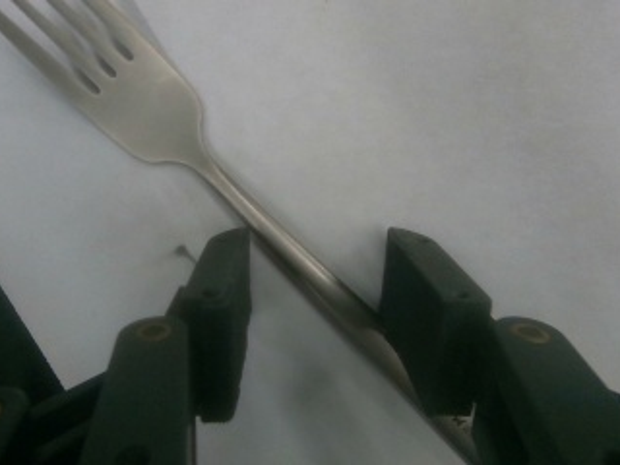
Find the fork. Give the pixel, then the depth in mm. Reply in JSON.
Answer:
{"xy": [161, 107], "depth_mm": 107}

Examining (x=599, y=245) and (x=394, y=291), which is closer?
(x=394, y=291)

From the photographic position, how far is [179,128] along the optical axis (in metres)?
0.108

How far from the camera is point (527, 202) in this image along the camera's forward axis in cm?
11.6

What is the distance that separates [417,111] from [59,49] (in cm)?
9.4

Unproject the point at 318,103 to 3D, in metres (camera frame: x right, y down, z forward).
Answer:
(0.002, -0.034, 0.110)

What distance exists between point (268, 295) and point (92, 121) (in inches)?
2.59

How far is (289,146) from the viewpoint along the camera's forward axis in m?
0.111

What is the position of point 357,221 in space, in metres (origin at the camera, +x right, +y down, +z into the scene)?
(0.013, -0.003, 0.114)

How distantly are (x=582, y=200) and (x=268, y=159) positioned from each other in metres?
0.084

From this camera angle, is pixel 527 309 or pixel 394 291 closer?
pixel 394 291

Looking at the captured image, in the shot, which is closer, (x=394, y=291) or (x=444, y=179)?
(x=394, y=291)

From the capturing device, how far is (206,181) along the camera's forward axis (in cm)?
11.1

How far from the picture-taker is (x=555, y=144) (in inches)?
4.55

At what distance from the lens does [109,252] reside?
0.360ft

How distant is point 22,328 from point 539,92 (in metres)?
0.205

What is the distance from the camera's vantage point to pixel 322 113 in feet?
0.362

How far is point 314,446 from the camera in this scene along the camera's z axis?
0.387ft
